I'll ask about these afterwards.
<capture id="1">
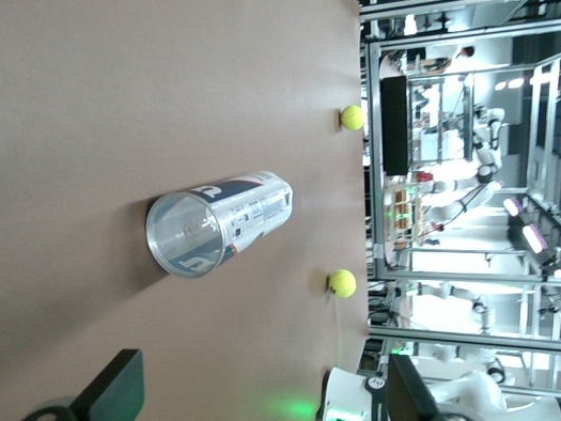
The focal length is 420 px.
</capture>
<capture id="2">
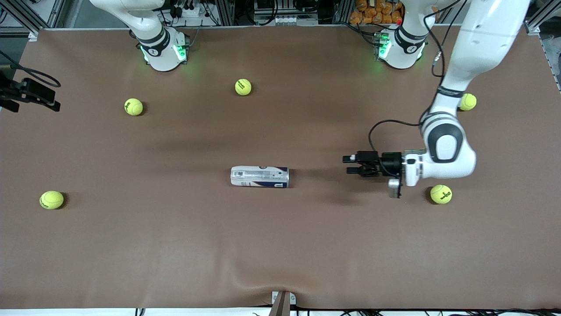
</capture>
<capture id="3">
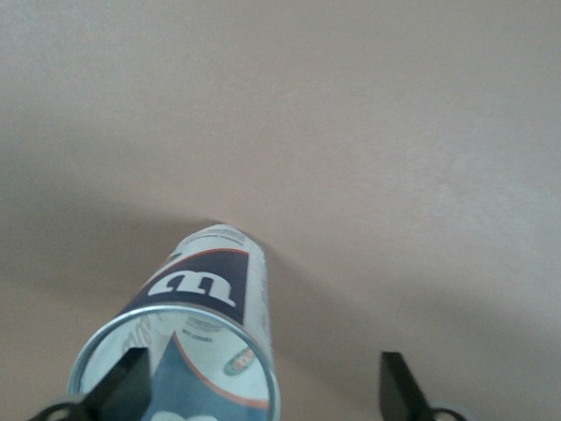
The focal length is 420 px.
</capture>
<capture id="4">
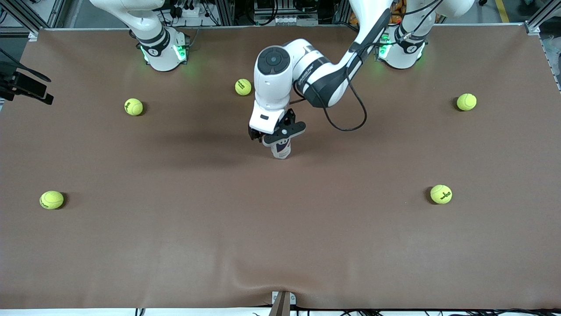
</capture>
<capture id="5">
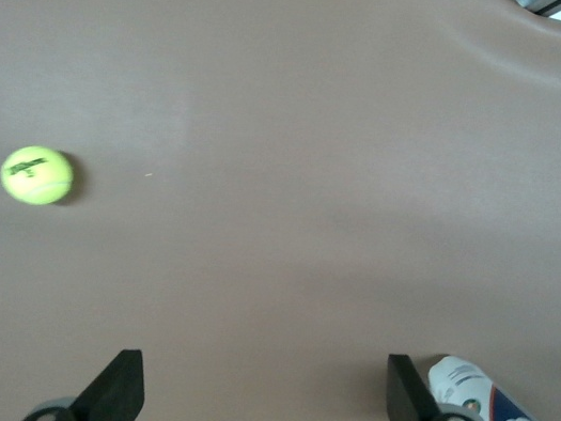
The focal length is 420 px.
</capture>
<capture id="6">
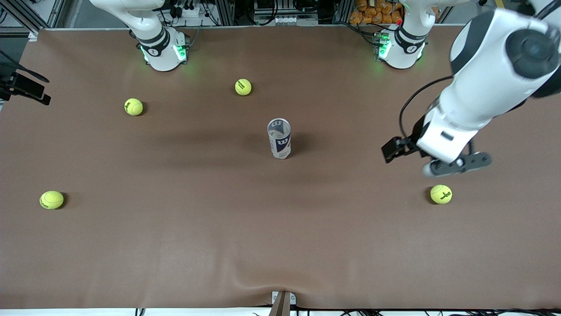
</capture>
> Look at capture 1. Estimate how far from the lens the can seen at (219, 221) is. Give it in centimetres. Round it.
36
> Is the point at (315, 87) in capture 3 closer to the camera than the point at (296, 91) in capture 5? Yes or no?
yes
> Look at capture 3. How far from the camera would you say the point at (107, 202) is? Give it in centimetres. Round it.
34
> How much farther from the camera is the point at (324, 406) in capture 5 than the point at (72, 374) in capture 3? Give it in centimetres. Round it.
43
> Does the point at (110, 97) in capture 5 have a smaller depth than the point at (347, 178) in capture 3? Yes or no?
no
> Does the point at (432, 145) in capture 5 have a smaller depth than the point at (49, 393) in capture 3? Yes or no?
no
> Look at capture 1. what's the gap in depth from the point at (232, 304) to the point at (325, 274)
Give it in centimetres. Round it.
45
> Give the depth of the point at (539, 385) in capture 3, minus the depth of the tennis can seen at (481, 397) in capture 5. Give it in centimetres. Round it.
-9
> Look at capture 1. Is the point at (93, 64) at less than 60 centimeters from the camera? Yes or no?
yes
